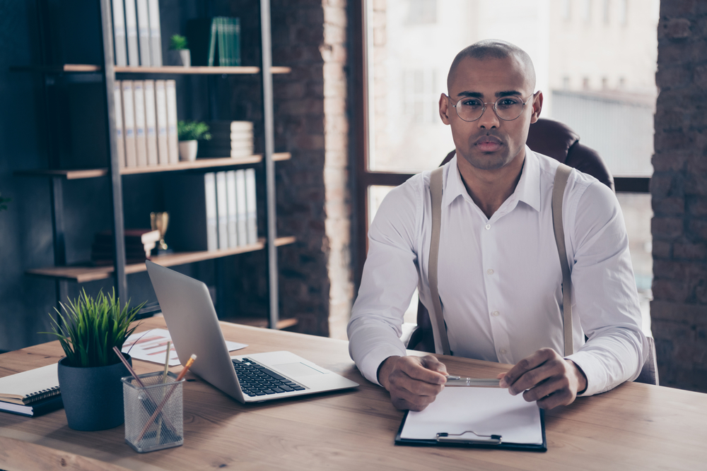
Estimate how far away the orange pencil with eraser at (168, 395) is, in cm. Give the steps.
Edges: (195, 354), (136, 442)
Real span ≈ 15.5 cm
Span in the image = √((195 − 136)² + (442 − 354)²) = 106 px
Focal length ≈ 690 px
Distance from the camera = focal length × real span ÷ span in the image = 690 × 15.5 ÷ 106 = 100.9 cm
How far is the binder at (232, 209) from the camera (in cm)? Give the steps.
Edges: (231, 170), (233, 247)
Real span ≈ 34.2 cm
Span in the image = √((233 − 231)² + (247 − 170)²) = 77 px
Distance from the camera = focal length × real span ÷ span in the image = 690 × 34.2 ÷ 77 = 306.5 cm
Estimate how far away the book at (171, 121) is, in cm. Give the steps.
Edges: (170, 79), (173, 163)
Real span ≈ 33.9 cm
Span in the image = √((173 − 170)² + (163 − 79)²) = 84 px
Distance from the camera = focal length × real span ÷ span in the image = 690 × 33.9 ÷ 84 = 278.5 cm
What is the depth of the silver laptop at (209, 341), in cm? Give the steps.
Edges: (145, 261), (340, 388)
Real span ≈ 41.6 cm
Span in the image = √((340 − 145)² + (388 − 261)²) = 233 px
Distance from the camera = focal length × real span ÷ span in the image = 690 × 41.6 ÷ 233 = 123.2 cm
